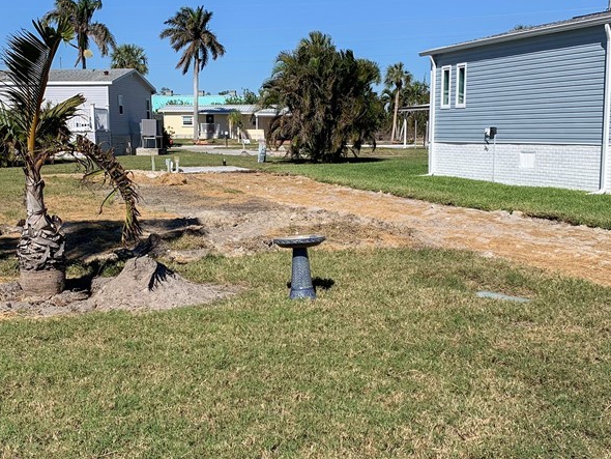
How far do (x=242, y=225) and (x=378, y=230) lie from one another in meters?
2.28

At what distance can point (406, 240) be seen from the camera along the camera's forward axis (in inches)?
442

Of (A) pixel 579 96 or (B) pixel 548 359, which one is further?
(A) pixel 579 96

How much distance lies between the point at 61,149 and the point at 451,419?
202 inches

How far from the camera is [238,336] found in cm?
624

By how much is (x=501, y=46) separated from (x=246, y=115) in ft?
171

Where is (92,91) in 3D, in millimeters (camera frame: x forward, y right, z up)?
(41883, -10979, 7089)

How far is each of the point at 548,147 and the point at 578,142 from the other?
1.04m

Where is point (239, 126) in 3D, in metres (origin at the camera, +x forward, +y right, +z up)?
(71.70, -5.82, 9.07)

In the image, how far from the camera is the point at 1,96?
875 cm

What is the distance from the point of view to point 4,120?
7911mm

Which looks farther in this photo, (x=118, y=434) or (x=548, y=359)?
(x=548, y=359)

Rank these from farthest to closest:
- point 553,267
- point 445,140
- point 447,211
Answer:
point 445,140
point 447,211
point 553,267

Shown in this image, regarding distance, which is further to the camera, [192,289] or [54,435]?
[192,289]

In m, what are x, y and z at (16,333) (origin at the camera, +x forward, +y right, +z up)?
(6.44, -2.33, -0.84)

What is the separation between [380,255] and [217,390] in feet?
17.2

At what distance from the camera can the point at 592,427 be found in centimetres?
433

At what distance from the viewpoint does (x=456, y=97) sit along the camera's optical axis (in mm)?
22670

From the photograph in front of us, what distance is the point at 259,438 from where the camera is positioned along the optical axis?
418cm

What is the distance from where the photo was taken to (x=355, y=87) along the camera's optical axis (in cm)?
3121

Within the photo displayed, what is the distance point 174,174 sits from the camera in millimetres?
24266

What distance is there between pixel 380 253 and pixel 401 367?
475cm

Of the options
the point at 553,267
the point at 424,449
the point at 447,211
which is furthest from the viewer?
the point at 447,211
